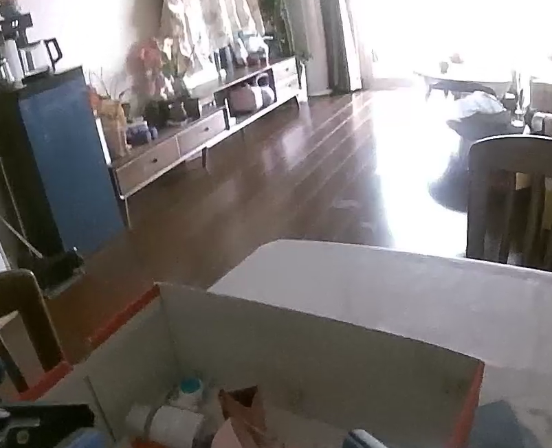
**Question:** Give me the range from the camera to the point at column 47, row 107. (Unit: m) Roughly is fine. Return JSON.
**Answer:** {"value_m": 2.1}

**Question:** the depth at the point at column 348, row 277 in m? Roughly is fine. Return JSON.
**Answer:** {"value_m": 0.6}

**Question:** What's the depth of the point at column 236, row 229 in this frame in m? Roughly is fine. Return JSON.
**Answer:** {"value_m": 2.5}

**Question:** dist the point at column 119, row 21 to the point at column 444, row 105 in m? Roughly is fine. Return JSON.
**Answer:** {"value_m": 2.1}

